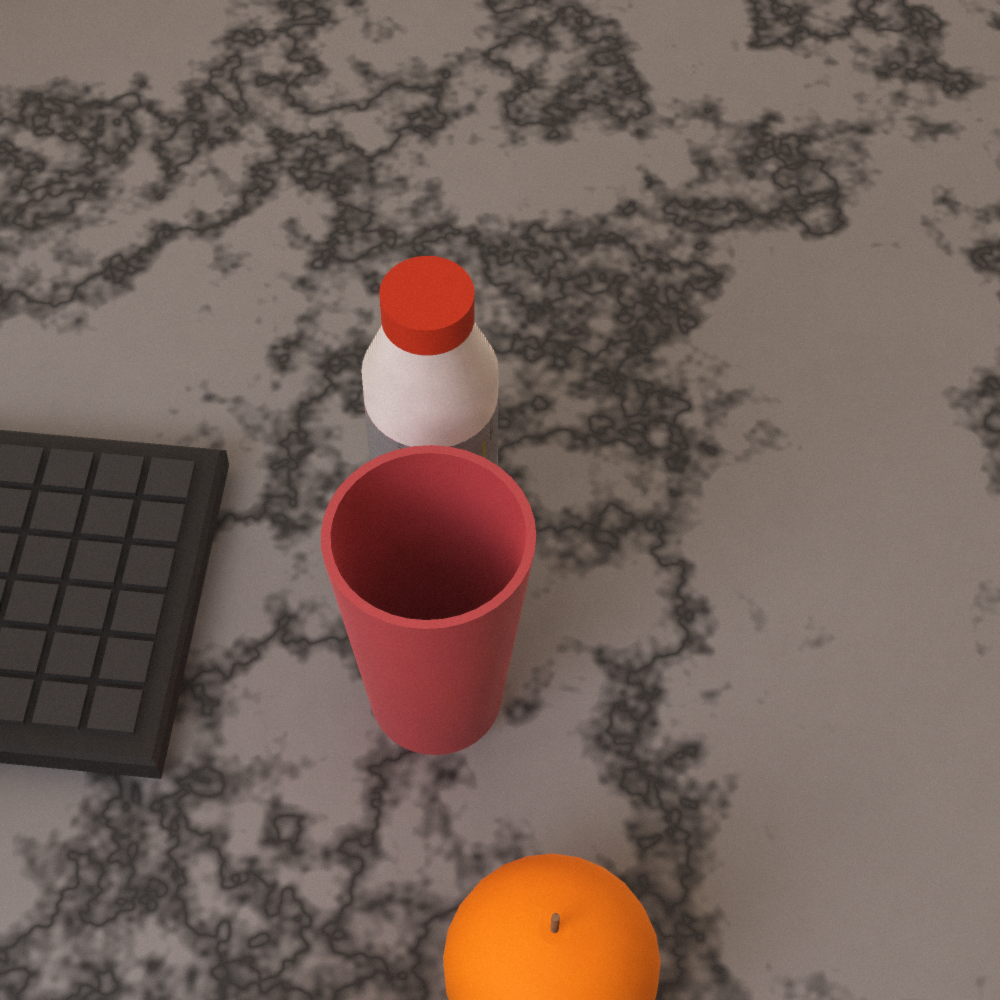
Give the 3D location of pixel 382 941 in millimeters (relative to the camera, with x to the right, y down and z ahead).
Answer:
(-39, 145, 626)

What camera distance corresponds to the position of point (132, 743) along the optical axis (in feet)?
2.127

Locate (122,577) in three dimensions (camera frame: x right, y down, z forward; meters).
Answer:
(-0.135, 0.028, 0.683)

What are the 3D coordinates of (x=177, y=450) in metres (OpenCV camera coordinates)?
(-0.120, -0.018, 0.713)

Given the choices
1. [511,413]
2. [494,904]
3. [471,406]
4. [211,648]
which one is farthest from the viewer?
[511,413]

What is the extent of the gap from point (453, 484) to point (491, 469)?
0.019m

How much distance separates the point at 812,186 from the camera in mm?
804

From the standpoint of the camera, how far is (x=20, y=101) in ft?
2.715

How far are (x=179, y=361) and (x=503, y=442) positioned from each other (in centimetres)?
13.3

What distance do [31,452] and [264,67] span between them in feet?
0.747

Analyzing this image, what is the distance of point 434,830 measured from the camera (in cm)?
64.7

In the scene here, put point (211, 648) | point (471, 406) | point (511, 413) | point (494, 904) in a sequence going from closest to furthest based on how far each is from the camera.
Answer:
point (494, 904), point (471, 406), point (211, 648), point (511, 413)

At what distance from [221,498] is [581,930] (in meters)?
0.235

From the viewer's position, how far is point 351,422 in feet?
2.420

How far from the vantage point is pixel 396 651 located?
0.585m

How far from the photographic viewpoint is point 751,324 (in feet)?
2.508

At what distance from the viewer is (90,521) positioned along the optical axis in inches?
27.26

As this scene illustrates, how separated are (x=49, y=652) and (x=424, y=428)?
0.159m

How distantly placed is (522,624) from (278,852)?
0.120 metres

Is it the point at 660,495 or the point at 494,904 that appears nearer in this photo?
the point at 494,904

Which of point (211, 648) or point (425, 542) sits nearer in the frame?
point (425, 542)

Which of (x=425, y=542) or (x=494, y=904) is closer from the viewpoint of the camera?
(x=494, y=904)

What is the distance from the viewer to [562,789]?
65.5cm
